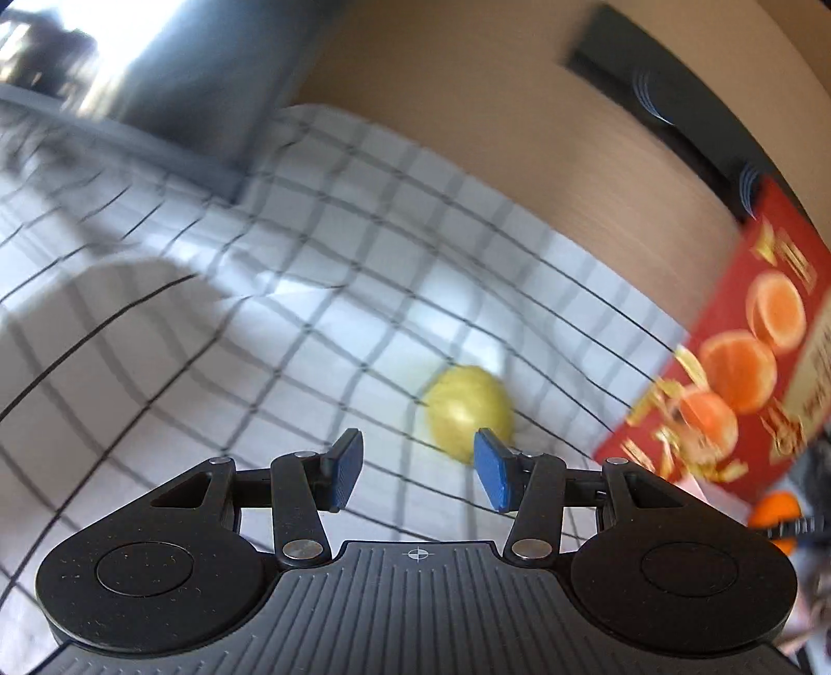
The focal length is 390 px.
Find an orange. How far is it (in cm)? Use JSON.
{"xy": [740, 366], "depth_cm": 26.5}
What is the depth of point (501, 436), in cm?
23.7
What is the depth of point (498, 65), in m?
0.27
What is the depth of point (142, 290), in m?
0.18
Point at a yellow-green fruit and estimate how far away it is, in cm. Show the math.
Position in the image: (466, 402)
Endpoints: (430, 428), (507, 393)
Size in pixels = √((507 − 430)² + (428 − 393)²) = 85 px
Real size ≈ 5.5 cm
Depth = focal length × real size ÷ size in pixels = 390 × 5.5 ÷ 85 = 25.2 cm
